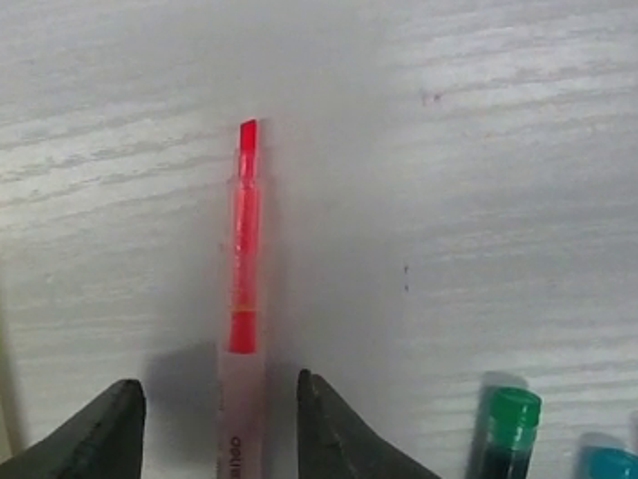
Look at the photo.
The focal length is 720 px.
pixel x=506, y=398 distance to camera: 0.145 metres
distance from camera to pixel x=317, y=414: 0.117 metres
distance between pixel x=506, y=398 and pixel x=156, y=243: 0.077 metres
estimated depth of pixel x=152, y=46: 0.138 metres
pixel x=248, y=185 z-depth: 0.139 metres
3D dist pixel x=317, y=414 to pixel x=65, y=167: 0.071 metres
pixel x=365, y=111 depth value: 0.140 metres
